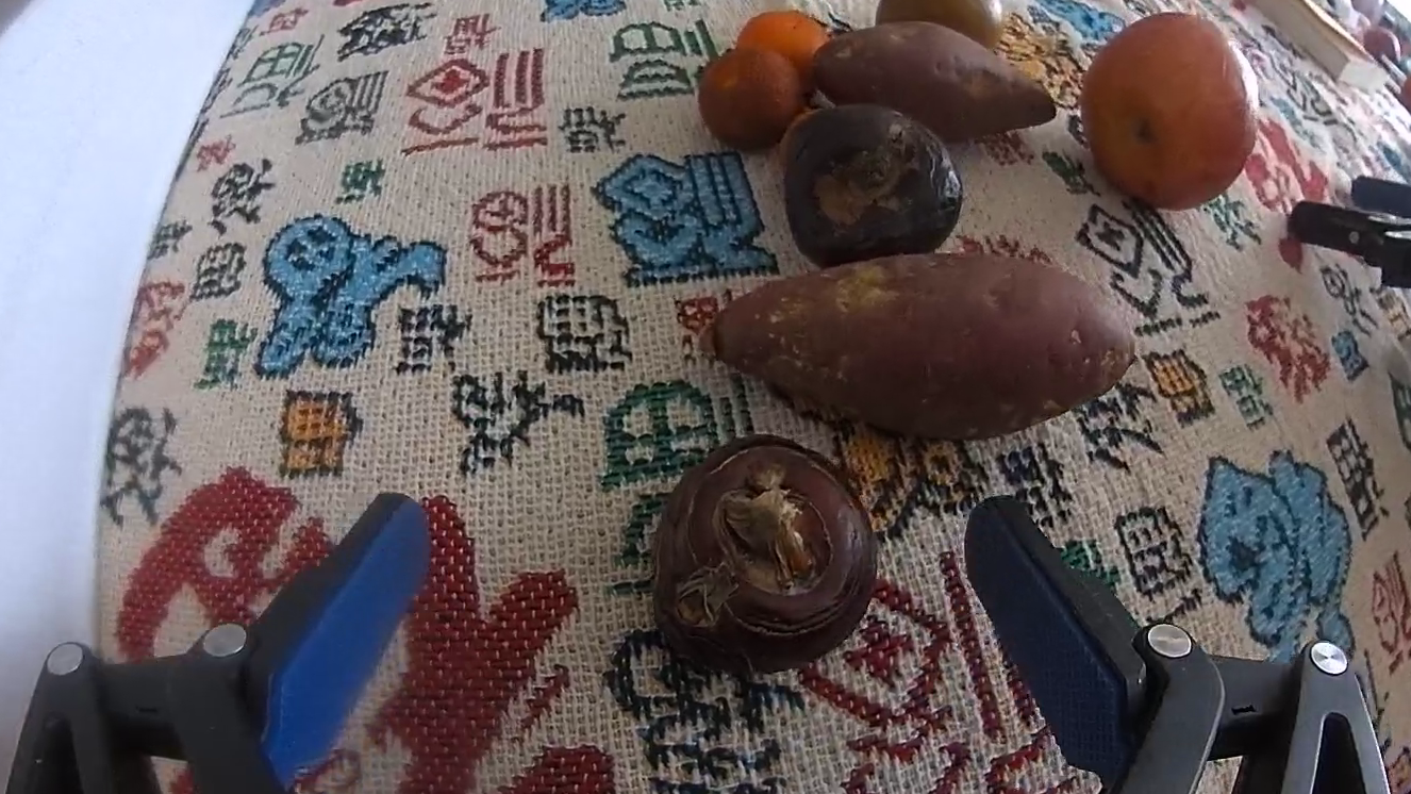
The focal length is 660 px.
If the photo is rotated 90 degrees clockwise, which ends up farther right: the dark round fruit at (872, 182) or the sweet potato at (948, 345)?
the dark round fruit
Suppose you tipped the photo onto its side so its top edge faced right. Which of the sweet potato or the dark round fruit at (872, 182) would sit nearer the left edge?
the sweet potato
